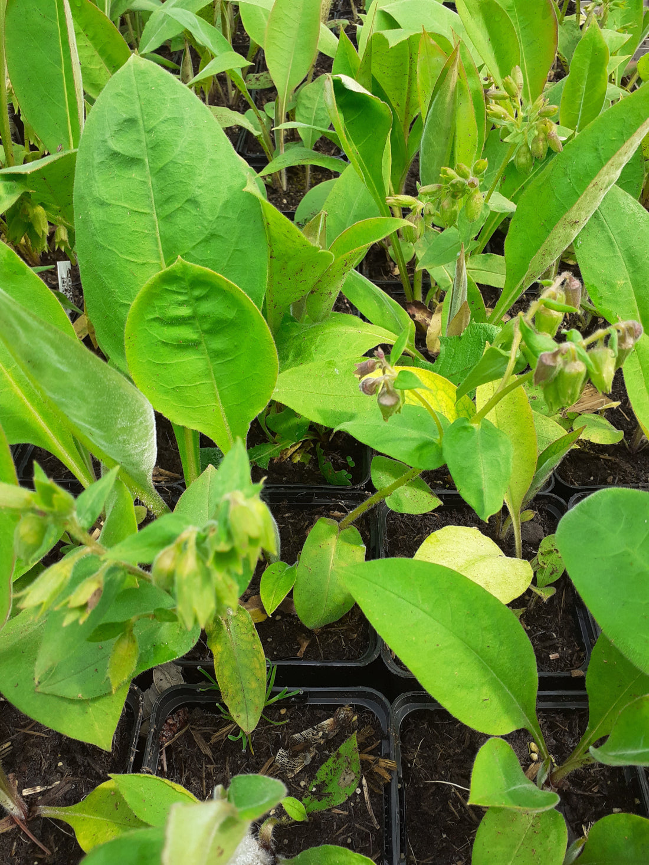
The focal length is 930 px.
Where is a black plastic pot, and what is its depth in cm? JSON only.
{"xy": [580, 611], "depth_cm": 41.3}
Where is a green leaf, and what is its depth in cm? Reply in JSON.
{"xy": [157, 197], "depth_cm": 35.8}
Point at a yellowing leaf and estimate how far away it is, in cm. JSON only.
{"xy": [477, 561], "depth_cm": 37.8}
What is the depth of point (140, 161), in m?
0.355
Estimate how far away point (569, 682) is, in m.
0.396
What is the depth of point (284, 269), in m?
0.380
